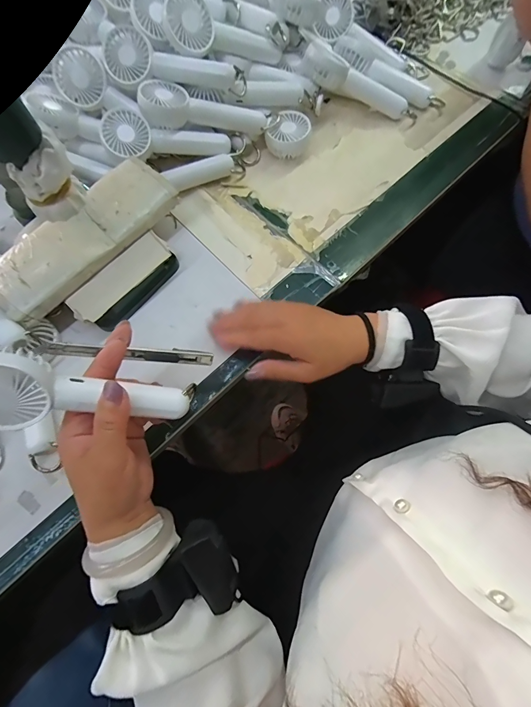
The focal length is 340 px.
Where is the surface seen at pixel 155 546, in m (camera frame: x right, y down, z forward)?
(-0.087, 0.153, 0.273)

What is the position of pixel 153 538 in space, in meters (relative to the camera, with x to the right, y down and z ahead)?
(-0.090, 0.147, 0.274)

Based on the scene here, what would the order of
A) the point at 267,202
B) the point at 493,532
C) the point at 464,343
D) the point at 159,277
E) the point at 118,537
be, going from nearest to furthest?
the point at 493,532, the point at 118,537, the point at 464,343, the point at 159,277, the point at 267,202

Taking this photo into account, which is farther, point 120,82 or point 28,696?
point 28,696

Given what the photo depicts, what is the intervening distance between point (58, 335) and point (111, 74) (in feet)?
1.01

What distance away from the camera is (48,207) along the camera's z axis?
294mm

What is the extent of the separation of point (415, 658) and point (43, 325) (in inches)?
16.11

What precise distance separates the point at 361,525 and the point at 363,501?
2.8 cm

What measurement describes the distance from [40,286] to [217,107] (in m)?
0.29

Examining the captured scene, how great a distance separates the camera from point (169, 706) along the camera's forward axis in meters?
0.26

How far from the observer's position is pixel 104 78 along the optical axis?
400mm

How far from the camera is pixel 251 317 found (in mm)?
359

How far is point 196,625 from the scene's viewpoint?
0.883 feet

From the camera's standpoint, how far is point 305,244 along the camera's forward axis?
41.6 cm

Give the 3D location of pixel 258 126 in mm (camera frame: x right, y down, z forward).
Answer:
(-9, -283, 429)

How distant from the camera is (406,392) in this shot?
0.36 meters

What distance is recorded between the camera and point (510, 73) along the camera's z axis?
1.636ft

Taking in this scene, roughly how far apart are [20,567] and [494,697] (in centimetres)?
36.5

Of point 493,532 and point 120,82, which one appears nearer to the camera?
point 493,532

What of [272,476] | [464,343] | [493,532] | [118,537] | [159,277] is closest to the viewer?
[493,532]

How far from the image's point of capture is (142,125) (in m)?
0.40

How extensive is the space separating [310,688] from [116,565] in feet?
0.52
